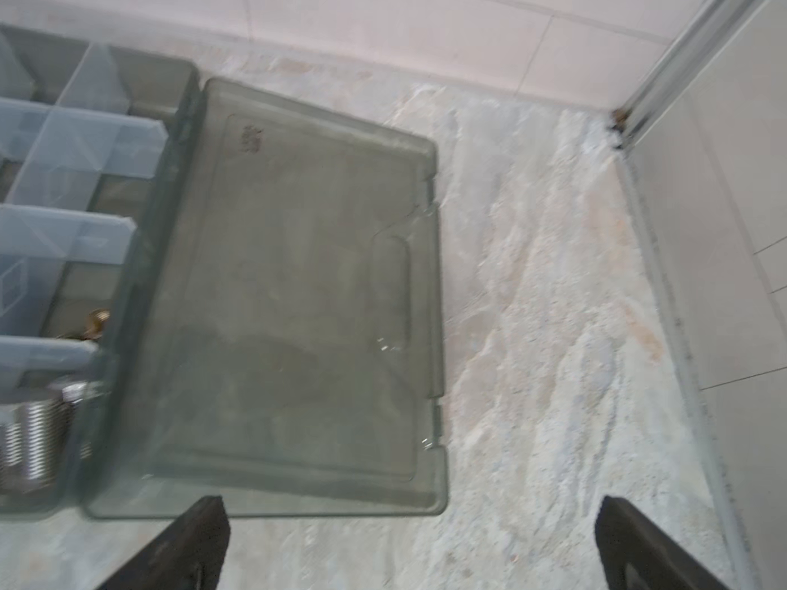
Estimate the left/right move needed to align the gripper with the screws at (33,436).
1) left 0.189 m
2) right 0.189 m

1

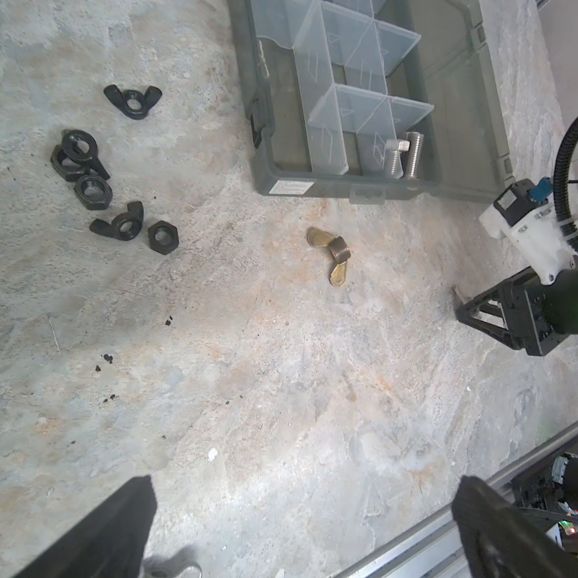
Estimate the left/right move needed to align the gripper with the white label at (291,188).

left 0.011 m

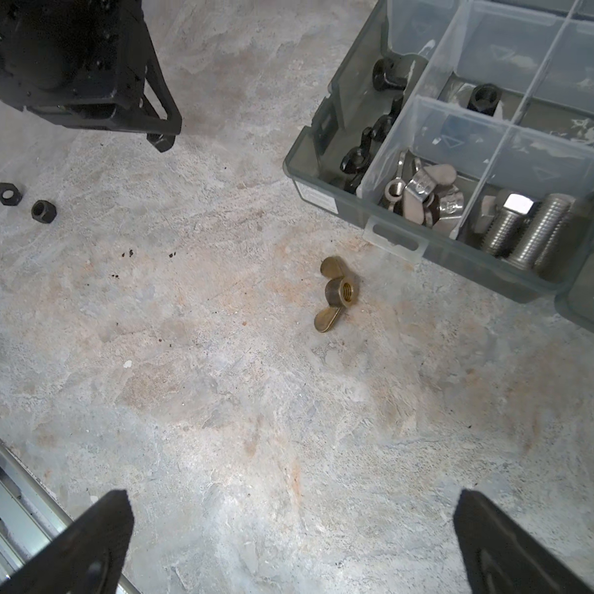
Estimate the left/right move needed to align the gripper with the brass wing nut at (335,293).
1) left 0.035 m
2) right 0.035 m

2

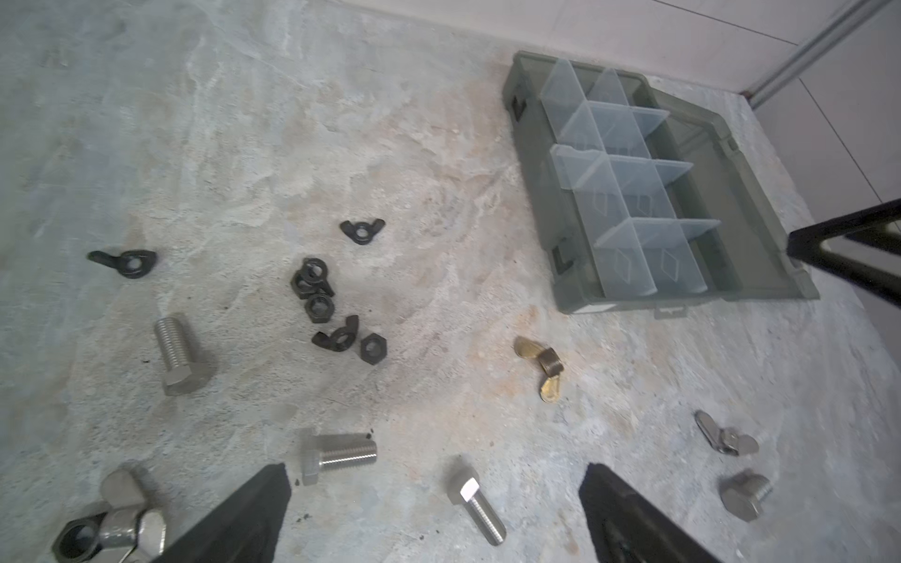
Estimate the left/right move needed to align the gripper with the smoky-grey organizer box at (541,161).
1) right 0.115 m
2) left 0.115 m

1

